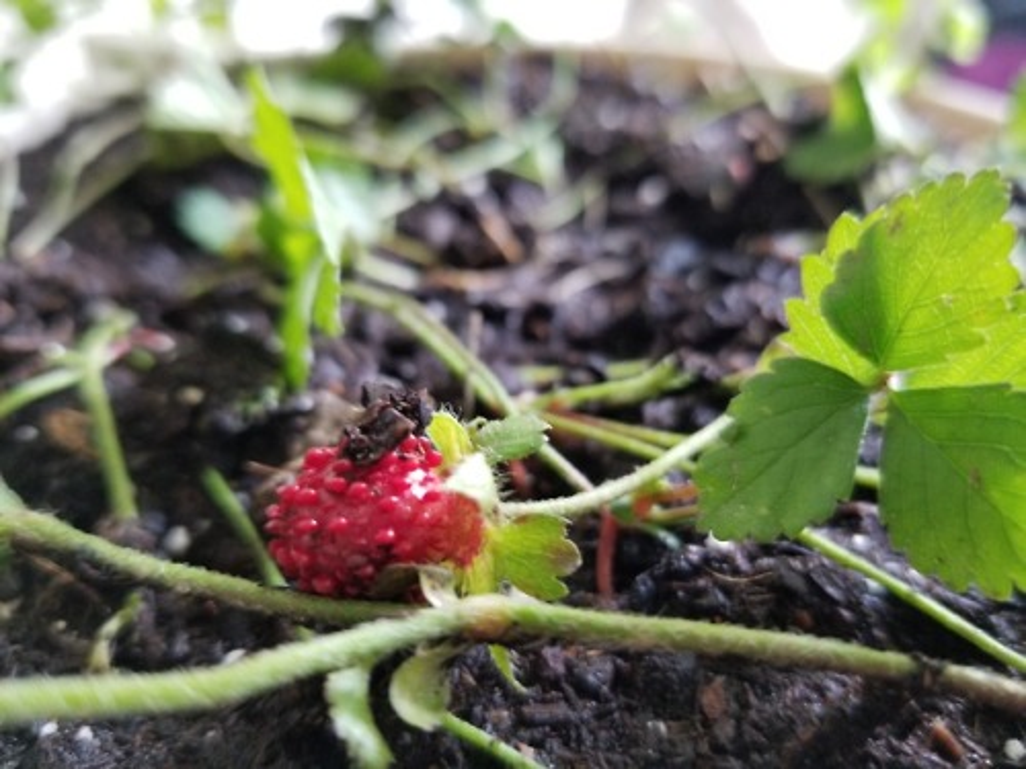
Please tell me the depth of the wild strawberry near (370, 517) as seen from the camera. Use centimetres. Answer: 10.3
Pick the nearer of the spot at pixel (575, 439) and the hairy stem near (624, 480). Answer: hairy stem near (624, 480)
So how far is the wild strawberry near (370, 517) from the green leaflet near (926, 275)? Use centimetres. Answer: 3.7
